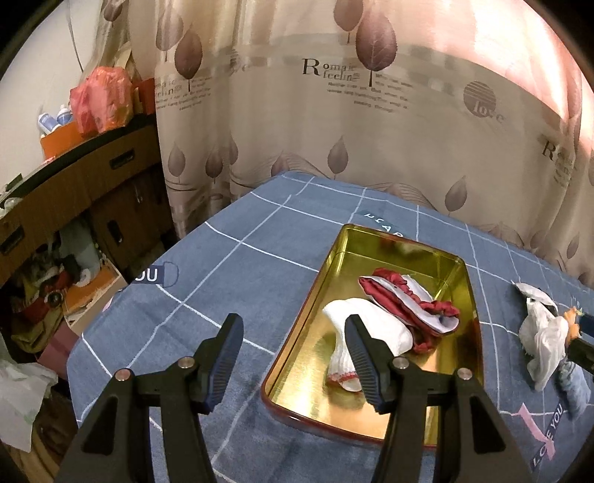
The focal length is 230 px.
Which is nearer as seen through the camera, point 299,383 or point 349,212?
point 299,383

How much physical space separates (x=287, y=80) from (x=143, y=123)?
0.46 metres

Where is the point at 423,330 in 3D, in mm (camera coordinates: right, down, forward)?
(126, 71, 186)

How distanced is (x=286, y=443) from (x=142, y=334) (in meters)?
0.18

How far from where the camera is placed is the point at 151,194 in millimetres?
653

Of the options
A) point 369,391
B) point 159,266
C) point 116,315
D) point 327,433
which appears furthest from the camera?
point 159,266

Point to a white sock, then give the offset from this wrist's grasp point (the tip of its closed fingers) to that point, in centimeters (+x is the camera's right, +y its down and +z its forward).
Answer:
[382,327], offset (7.5, 2.4, 4.4)

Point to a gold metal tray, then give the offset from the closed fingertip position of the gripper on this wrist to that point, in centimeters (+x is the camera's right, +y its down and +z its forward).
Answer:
(430, 420), offset (12.4, 11.2, 0.7)

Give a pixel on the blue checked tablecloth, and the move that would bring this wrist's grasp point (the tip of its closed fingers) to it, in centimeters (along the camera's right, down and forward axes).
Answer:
(241, 274), offset (-6.3, -1.2, 14.4)

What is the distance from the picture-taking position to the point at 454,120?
0.30m

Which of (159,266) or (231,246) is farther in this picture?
(231,246)

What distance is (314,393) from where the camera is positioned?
16.7 cm

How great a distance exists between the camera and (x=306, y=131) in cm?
46.0

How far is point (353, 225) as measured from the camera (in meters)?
0.28

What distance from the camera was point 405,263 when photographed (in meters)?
0.28

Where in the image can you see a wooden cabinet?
(74,178)

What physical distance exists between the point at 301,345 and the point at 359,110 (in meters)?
0.43

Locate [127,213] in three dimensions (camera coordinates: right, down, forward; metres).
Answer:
(-0.541, -0.139, 0.597)

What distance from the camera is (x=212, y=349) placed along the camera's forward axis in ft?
0.27

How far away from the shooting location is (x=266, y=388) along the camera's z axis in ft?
0.42

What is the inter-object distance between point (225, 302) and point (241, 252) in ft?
0.27

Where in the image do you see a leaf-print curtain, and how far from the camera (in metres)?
[371, 111], 0.366 metres
